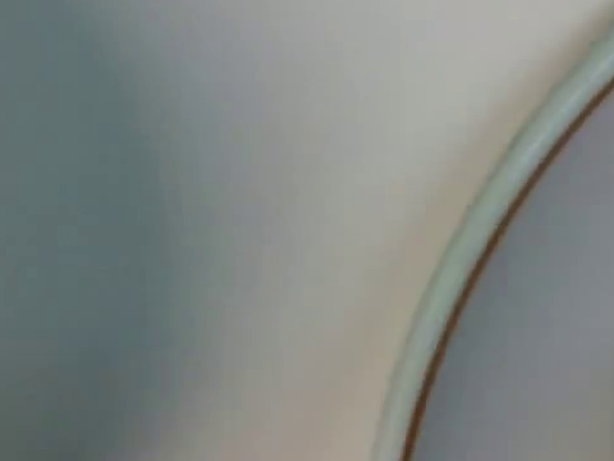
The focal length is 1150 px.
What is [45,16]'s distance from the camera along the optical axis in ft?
0.426

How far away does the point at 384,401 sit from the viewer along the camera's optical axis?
0.447 ft

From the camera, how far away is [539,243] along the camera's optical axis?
5.21 inches

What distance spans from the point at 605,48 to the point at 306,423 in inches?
2.20

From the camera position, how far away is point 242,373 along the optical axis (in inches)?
5.38

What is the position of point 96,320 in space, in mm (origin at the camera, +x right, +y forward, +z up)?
(-24, 134, -10)

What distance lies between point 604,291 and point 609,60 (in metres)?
0.026

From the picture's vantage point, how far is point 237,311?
0.446 ft

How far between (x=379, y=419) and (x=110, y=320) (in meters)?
0.033

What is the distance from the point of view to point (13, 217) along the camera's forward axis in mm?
132

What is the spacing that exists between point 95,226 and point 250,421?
2.9cm

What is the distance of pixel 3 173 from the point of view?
0.430 ft

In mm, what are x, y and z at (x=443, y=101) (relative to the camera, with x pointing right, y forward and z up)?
(16, 137, 15)

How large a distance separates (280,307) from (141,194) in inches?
0.81

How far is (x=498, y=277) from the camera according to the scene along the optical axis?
13.3 centimetres

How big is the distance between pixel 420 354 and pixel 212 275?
26 millimetres

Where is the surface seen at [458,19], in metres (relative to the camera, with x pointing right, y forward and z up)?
(0.018, 0.136, 0.025)

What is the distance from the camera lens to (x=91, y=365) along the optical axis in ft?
0.441
